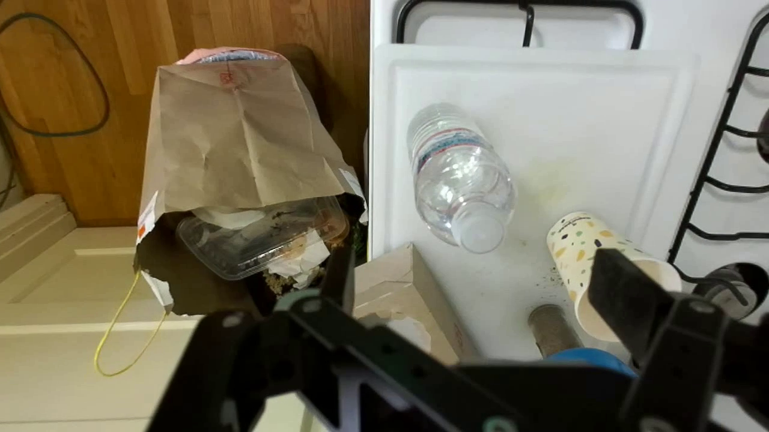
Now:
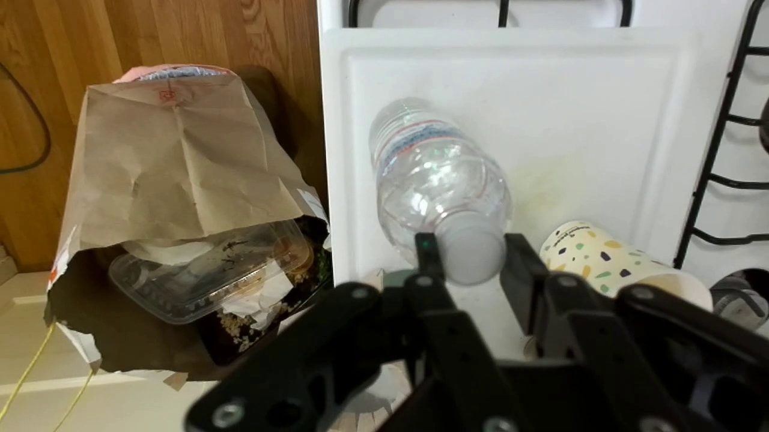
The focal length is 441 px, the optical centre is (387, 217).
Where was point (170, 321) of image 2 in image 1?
[225, 277]
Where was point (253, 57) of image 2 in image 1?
[296, 36]
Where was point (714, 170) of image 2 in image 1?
[709, 173]
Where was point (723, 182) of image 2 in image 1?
[716, 185]
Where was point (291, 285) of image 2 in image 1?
[328, 253]
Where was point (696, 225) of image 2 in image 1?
[691, 221]
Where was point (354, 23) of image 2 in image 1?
[401, 36]
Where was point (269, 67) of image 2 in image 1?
[311, 46]
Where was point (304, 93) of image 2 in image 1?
[342, 71]
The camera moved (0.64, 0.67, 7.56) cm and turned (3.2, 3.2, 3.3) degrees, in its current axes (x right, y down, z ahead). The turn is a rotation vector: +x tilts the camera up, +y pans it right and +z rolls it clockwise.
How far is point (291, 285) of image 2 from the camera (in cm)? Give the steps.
In image 1: (328, 253)
Lens distortion: small
With the camera's turn undone = (328, 253) rotated by (-3.2, -3.2, -3.3) degrees = (305, 282)
Disparity in x = 305 - 291 = 14 px
Pixels from centre = 305 - 387 = -82 px
Depth = (focal length * move right - pixels from centre * move ahead) / disparity = (441 * 0.64 - (-82) * 7.56) / 14 = (282.24 - (-619.92)) / 14 = 902.16 / 14 = 64.4 cm
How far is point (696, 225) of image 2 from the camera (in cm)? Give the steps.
In image 1: (691, 221)
Lens distortion: small
With the camera's turn undone = (691, 221) rotated by (-3.2, -3.2, -3.3) degrees = (657, 229)
Disparity in x = 657 - 696 = -39 px
Pixels from centre = 657 - 387 = 270 px
Depth = (focal length * move right - pixels from centre * move ahead) / disparity = (441 * 0.64 - 270 * 7.56) / (-39) = (282.24 - 2041.2) / (-39) = -1758.96 / (-39) = 45.1 cm
